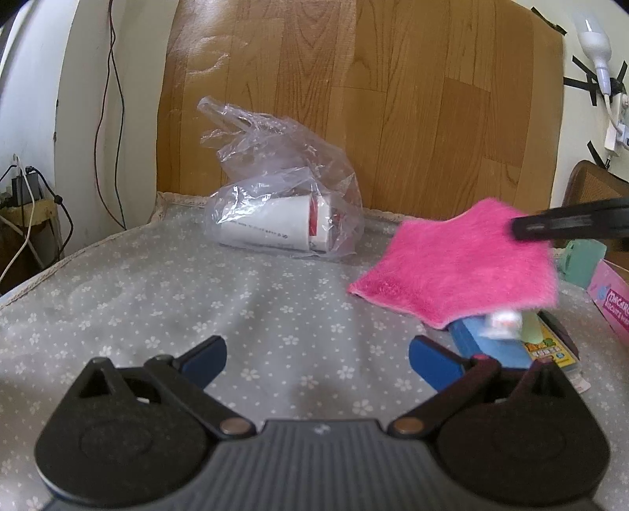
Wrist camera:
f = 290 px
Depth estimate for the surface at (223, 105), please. ~388 millimeters
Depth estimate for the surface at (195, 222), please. ~437 millimeters
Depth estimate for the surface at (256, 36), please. ~350 millimeters
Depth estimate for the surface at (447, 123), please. ~394 millimeters
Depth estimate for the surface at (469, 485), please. ~37 millimeters
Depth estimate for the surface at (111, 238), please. ~333 millimeters
